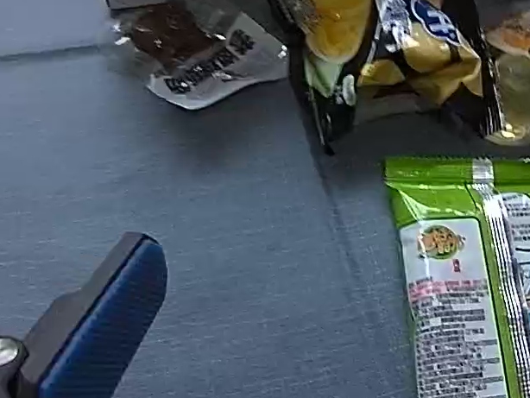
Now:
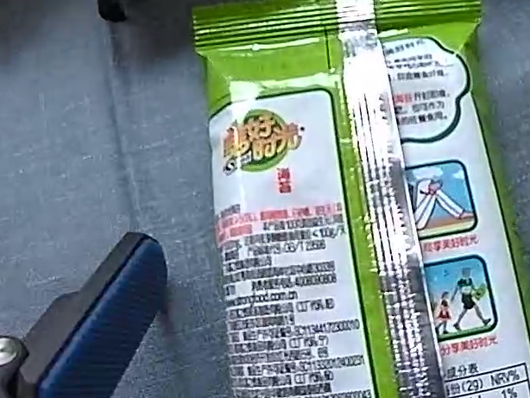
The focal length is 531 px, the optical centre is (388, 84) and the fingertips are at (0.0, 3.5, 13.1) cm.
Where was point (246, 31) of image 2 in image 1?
[418, 176]
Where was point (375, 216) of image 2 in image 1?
[503, 287]
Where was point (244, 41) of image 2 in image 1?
[417, 181]
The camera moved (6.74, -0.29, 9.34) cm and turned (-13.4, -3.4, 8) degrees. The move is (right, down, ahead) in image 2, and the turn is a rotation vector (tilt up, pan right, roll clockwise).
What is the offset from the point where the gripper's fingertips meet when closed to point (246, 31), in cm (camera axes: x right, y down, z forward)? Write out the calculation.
Match in image 1: (418, 176)
Lens distortion: small
Without the rotation = (418, 176) rotated by (13.4, 3.4, -8) degrees = (453, 44)
Disparity in x = 453 - 246 = 207 px
Pixels from centre = 453 - 388 = 65 px
Depth = (focal length * move right - pixels from centre * move ahead) / disparity = (531 * 6.74 - 65 * 9.34) / 207 = (3578.94 - 607.1) / 207 = 2971.84 / 207 = 14.4 cm
Right of the camera = (x - centre x) * depth / focal length = (246 - 388) * 14.4 / 531 = -3.9 cm
Down from the camera = (y - centre y) * depth / focal length = (31 - 84) * 14.4 / 531 = -1.4 cm
From the fingertips = (right, down, depth) - fingertips = (-3.9, -1.4, 14.4) - (0.0, 3.5, 13.1) = (-3.9, -4.9, 1.3) cm
If I closed now, would that point be between the fingertips? no
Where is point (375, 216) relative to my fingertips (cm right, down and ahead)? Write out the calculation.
Match in image 1: (503, 287)
Lens distortion: too large to triangulate
Depth ~ 11.0 cm
Right of the camera = (x - centre x) * depth / focal length = (375 - 388) * 11.0 / 531 = -0.3 cm
Down from the camera = (y - centre y) * depth / focal length = (216 - 84) * 11.0 / 531 = 2.7 cm
From the fingertips = (right, down, depth) - fingertips = (-0.3, 2.7, 11.0) - (0.0, 3.5, 13.1) = (-0.3, -0.8, -2.1) cm
If I closed now, would that point be between the fingertips? maybe
